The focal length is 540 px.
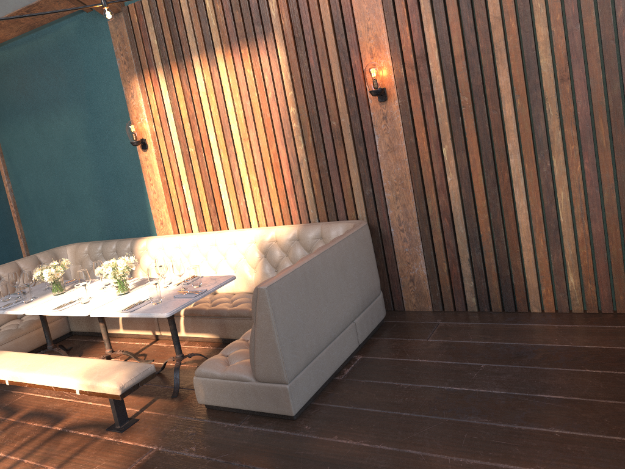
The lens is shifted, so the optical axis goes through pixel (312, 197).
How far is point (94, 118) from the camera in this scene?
612 cm

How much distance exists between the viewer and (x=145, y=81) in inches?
218

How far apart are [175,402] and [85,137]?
3.66m

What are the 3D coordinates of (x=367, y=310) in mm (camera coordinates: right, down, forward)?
(429, 872, 4190)

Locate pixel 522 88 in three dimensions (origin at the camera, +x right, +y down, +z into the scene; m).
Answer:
(1.49, -0.78, 3.84)

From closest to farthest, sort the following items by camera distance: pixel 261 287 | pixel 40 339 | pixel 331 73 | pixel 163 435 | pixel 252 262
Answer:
pixel 261 287 → pixel 163 435 → pixel 331 73 → pixel 252 262 → pixel 40 339

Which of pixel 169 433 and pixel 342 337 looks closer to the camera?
pixel 169 433

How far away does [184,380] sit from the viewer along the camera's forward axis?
13.5 feet

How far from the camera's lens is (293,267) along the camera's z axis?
3417 mm

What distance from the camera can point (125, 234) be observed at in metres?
6.27

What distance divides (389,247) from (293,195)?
1006mm

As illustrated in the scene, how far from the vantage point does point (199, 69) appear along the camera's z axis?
17.0 feet

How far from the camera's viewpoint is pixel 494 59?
3.95m

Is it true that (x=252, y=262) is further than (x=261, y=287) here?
Yes

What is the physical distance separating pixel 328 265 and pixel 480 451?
1.51m

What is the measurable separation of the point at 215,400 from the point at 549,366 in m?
2.10

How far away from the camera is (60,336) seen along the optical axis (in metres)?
5.61

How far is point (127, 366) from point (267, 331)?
1068mm

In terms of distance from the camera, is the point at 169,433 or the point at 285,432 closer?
the point at 285,432

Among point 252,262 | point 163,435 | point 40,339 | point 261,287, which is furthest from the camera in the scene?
point 40,339

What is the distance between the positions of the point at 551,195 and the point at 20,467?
12.9 ft

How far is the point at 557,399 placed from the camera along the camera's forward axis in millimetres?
2957

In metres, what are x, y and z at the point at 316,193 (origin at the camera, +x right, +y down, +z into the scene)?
(0.04, -0.04, 4.84)
